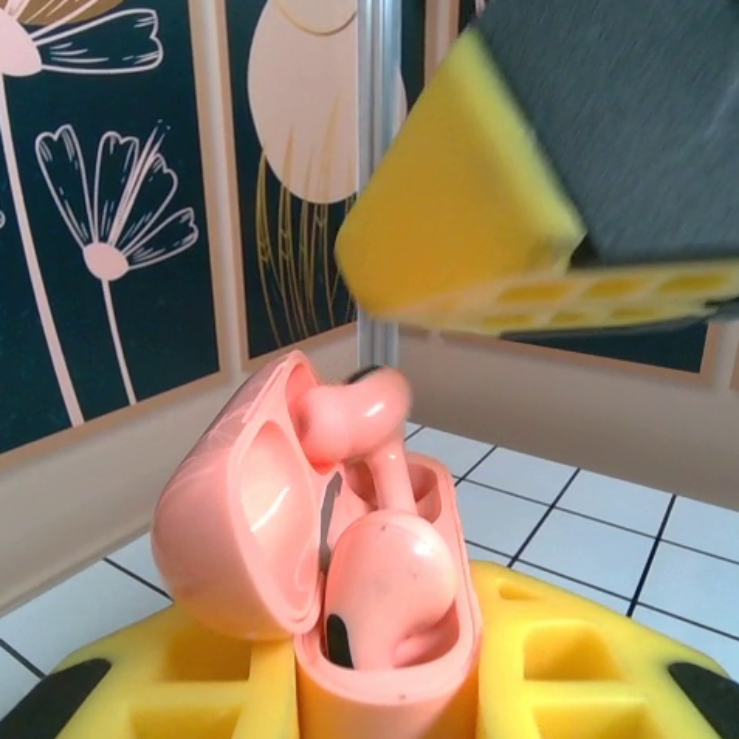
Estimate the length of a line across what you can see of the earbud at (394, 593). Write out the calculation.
Physical size ~ 1.6 cm
Edges: (327, 579), (451, 606)
Size in pixels = sqrt((451 - 327)**2 + (606 - 579)**2) = 127 px
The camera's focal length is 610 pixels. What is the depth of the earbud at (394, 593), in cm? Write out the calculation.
Depth = focal length * physical size / size in pixels = 610 * 1.6 / 127 = 7.7 cm
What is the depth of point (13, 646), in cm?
43.6
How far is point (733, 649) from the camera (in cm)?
43.4
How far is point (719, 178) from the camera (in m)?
0.08
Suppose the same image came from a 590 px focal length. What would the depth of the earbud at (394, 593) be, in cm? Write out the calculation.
Depth = focal length * physical size / size in pixels = 590 * 1.6 / 127 = 7.4 cm
